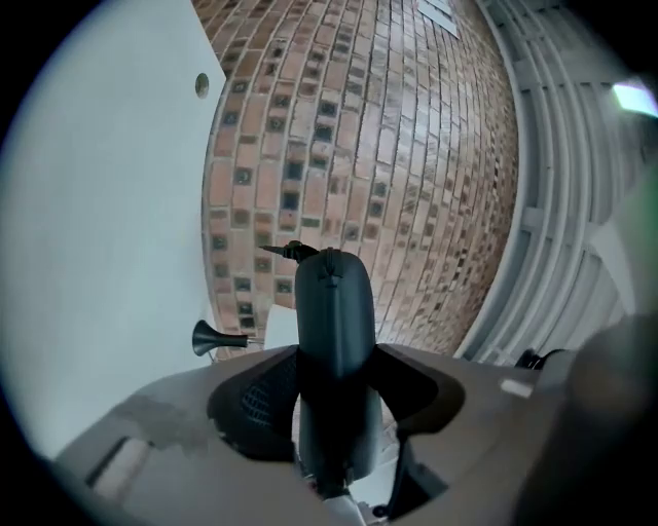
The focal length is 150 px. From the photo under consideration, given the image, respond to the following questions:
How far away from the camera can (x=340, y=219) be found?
1.369 feet

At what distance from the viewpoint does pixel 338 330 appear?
0.077 m

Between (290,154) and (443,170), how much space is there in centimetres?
52.3

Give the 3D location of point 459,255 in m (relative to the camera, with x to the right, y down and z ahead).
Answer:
(0.580, -0.062, 0.609)

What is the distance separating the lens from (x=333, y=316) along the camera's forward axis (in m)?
0.078

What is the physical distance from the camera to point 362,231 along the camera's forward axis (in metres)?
0.446

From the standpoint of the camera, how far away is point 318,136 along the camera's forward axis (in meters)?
0.321

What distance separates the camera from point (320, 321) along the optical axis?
7.8 centimetres

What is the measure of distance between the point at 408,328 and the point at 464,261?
433 millimetres

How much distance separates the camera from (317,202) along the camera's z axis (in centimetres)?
38.5

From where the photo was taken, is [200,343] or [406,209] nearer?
[200,343]

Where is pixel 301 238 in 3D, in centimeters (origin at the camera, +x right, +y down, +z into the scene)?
(-8.7, -8.0, 40.8)

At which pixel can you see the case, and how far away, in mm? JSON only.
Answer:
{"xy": [334, 330], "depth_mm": 77}

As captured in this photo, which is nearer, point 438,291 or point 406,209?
point 406,209

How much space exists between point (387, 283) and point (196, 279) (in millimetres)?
583

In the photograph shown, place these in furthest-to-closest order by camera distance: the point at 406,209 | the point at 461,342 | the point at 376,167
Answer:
the point at 461,342
the point at 406,209
the point at 376,167

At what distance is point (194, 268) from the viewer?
308 millimetres

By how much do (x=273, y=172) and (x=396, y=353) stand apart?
1.381 ft
